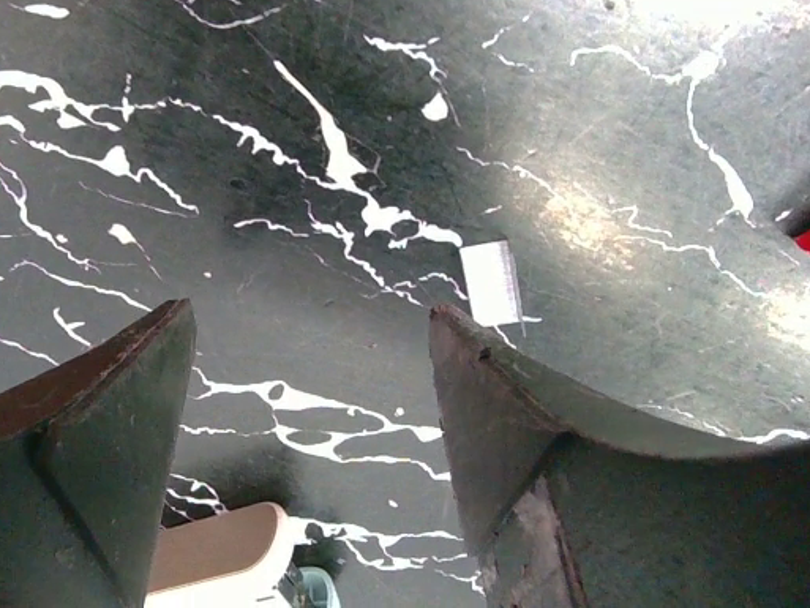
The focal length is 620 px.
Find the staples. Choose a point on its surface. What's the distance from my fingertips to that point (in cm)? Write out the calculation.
Where the fingertips would meet: at (308, 314), depth ≈ 14.9 cm
Staples: at (493, 280), depth ≈ 16.3 cm
Forward = object depth − fingertip depth = 16.3 − 14.9 = 1.4 cm
Right of the fingertips ≈ 4.9 cm
Down from the fingertips ≈ -0.7 cm
Distance = √(forward² + right² + down²) = √(1.4² + 4.9² + (-0.7)²) = 5.1 cm
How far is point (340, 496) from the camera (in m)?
0.204
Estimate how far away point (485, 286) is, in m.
0.164
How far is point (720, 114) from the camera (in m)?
0.138
